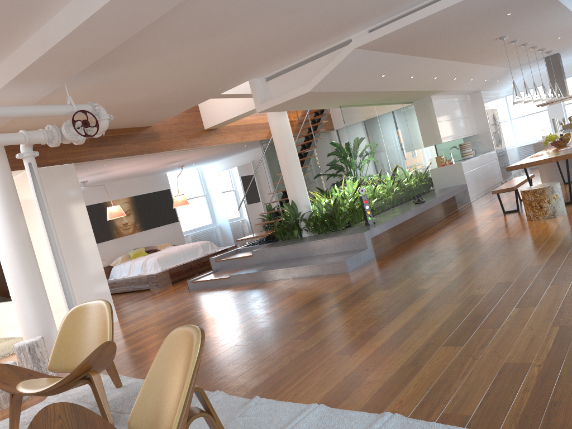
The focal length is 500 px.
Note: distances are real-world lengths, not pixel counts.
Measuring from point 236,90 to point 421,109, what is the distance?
4.61 meters

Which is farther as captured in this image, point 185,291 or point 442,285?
point 185,291

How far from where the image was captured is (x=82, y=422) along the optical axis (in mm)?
2185

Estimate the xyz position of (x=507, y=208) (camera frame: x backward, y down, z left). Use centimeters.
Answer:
(-789, -10, -353)

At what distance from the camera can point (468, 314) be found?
3.54 meters

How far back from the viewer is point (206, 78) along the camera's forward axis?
5916 mm

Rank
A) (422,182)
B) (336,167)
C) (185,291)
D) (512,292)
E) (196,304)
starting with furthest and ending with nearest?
1. (336,167)
2. (422,182)
3. (185,291)
4. (196,304)
5. (512,292)

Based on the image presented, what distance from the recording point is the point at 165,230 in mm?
12191

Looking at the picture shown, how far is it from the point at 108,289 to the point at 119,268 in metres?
3.55

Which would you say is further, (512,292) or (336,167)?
(336,167)

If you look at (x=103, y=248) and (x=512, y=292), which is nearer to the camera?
(x=512, y=292)

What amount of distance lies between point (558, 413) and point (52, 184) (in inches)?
247

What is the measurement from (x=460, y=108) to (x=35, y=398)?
10.2 meters

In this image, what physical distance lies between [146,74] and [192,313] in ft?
9.40

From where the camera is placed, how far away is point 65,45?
364cm

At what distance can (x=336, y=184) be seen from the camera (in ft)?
35.7

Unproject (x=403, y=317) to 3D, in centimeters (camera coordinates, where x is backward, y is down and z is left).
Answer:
(-384, 80, -91)

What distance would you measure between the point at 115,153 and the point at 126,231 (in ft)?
14.3

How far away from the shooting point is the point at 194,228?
13194mm

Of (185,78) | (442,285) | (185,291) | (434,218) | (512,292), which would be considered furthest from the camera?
(434,218)

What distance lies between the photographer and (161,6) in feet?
11.2

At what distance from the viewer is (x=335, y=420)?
250 centimetres

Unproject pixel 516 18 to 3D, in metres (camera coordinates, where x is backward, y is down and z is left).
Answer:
(-6.24, -2.47, -2.91)
